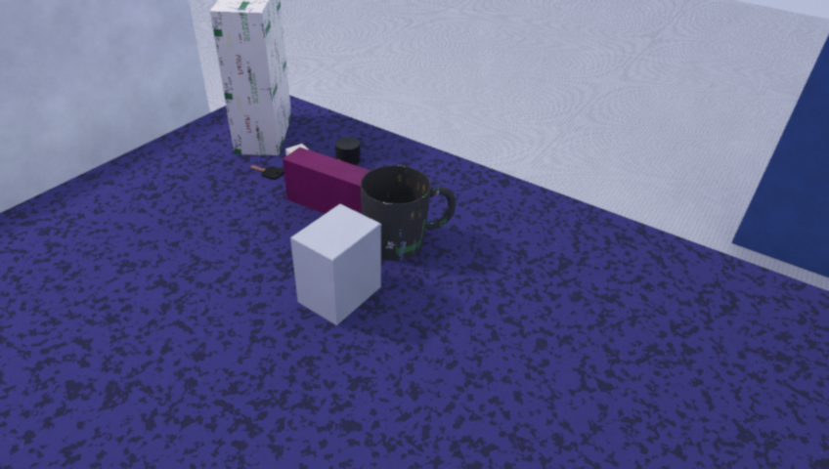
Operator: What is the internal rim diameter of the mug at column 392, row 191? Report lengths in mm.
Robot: 78 millimetres
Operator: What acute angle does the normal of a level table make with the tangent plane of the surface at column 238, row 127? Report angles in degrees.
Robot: 0°
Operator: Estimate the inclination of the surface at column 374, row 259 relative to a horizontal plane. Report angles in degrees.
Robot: 90°
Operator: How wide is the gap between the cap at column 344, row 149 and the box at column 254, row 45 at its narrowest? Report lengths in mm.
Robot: 85 millimetres
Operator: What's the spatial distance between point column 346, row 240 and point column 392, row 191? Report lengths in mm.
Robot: 161 millimetres
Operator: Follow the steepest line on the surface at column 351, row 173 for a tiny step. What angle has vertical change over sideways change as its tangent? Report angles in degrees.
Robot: 0°
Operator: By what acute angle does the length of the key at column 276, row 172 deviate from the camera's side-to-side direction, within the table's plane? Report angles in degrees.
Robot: 24°
